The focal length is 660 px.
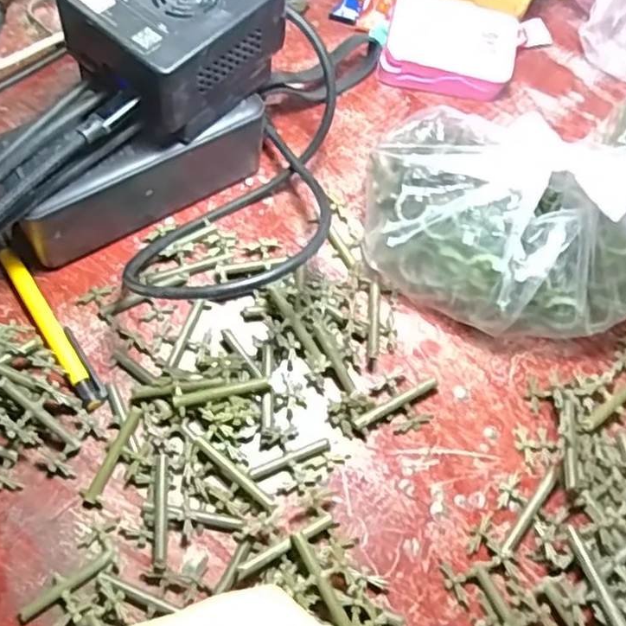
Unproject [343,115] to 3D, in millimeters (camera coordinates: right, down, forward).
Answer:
(16, -115, 389)

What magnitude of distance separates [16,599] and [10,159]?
19.1cm

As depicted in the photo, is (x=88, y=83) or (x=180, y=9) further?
(x=88, y=83)

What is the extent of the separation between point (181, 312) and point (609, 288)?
198 mm

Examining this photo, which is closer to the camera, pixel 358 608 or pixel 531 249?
pixel 358 608

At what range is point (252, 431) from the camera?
0.300 m

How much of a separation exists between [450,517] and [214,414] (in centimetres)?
11.1

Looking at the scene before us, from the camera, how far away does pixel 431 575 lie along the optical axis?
28.9cm

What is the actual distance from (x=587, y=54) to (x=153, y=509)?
359mm

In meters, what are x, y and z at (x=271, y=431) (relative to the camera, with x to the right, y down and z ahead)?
(-0.020, 0.052, 0.296)

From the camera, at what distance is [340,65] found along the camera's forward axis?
40.7 centimetres

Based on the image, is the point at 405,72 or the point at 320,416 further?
the point at 405,72

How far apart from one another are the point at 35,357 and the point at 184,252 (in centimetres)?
9.1

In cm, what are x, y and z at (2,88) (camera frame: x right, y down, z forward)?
(-18.8, -13.6, 37.5)

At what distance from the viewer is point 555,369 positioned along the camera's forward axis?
0.334 m

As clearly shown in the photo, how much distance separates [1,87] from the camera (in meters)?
0.376

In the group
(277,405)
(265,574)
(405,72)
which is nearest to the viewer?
(265,574)

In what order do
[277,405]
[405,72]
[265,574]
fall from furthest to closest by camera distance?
1. [405,72]
2. [277,405]
3. [265,574]

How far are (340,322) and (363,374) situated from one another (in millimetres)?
27

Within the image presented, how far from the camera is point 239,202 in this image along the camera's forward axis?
35.5cm

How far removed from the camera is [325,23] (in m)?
0.421

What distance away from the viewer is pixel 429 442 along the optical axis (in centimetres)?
31.3

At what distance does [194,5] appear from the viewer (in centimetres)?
27.7
